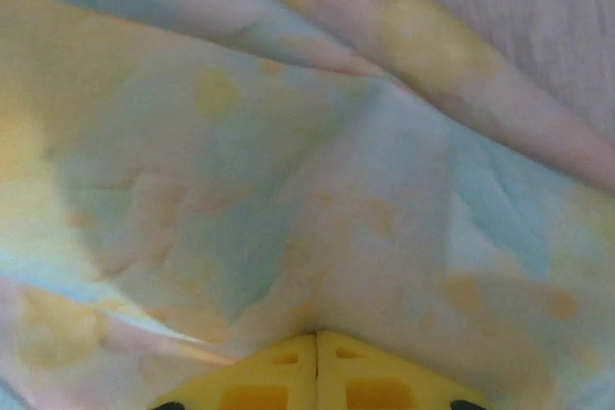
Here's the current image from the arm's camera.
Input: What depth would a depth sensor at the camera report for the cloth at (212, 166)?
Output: That's 3 inches.
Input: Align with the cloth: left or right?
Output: Hmm, left.
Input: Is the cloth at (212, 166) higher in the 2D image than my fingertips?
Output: Yes.
